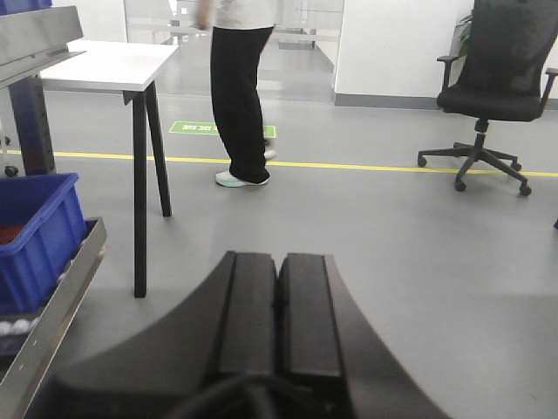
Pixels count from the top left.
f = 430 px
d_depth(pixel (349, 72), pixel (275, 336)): 3.59 m.
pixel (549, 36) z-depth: 2.24 m.
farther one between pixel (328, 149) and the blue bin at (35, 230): Pixel (328, 149).
